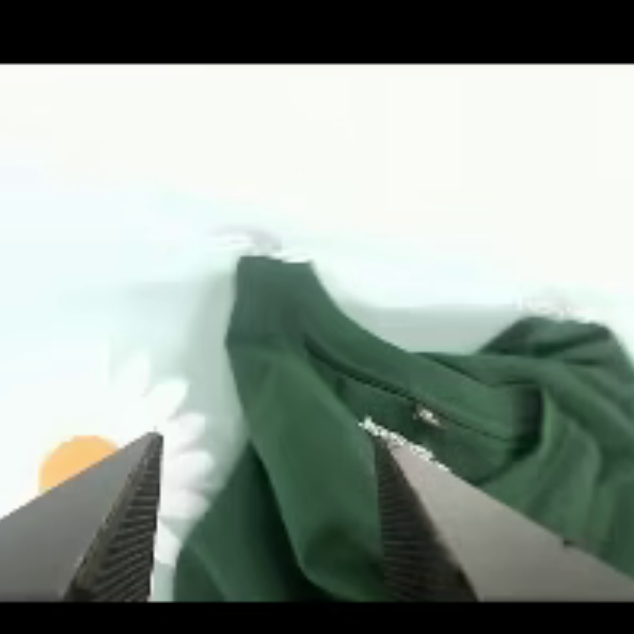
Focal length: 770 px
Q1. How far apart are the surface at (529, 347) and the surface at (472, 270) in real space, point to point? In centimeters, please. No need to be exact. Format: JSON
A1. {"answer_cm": 5}

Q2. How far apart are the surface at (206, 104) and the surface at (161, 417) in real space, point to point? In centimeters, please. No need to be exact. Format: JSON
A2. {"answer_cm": 14}

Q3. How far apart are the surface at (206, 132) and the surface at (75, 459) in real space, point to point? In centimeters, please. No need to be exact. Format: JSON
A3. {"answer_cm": 16}

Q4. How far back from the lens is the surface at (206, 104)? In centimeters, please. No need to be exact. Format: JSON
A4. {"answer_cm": 35}

